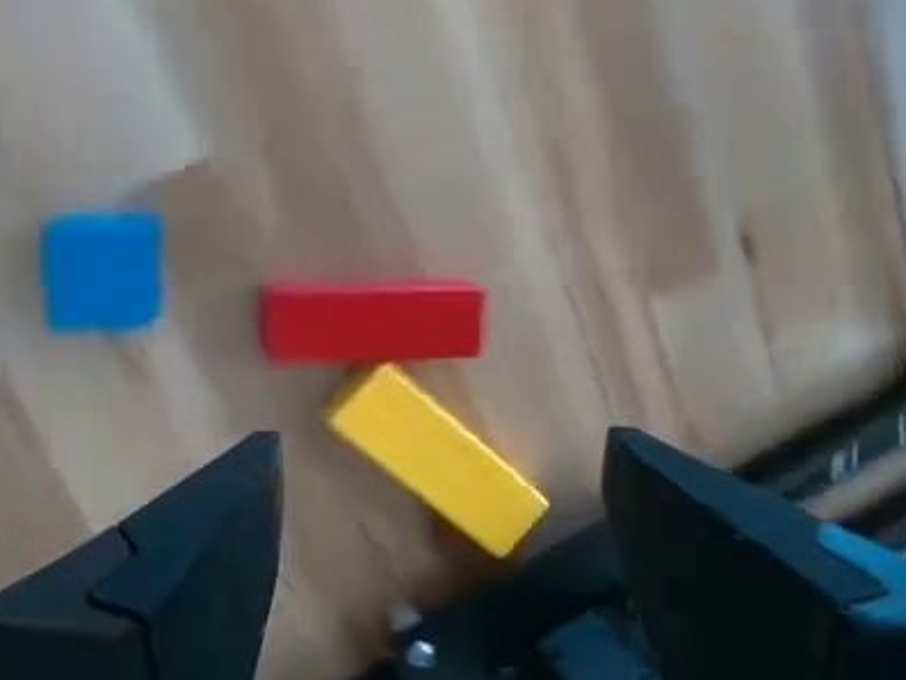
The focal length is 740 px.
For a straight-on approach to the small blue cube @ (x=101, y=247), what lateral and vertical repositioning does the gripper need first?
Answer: left: 87 millimetres, up: 7 millimetres
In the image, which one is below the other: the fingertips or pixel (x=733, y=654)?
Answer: pixel (x=733, y=654)
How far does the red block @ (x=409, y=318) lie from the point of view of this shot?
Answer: roughly 248 millimetres
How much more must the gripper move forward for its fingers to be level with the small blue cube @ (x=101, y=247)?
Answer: roughly 102 millimetres
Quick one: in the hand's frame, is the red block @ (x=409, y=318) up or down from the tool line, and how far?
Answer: down: 27 millimetres
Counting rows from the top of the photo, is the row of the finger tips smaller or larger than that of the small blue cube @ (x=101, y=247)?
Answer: larger
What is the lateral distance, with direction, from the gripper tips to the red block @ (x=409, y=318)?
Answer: left: 1 millimetre
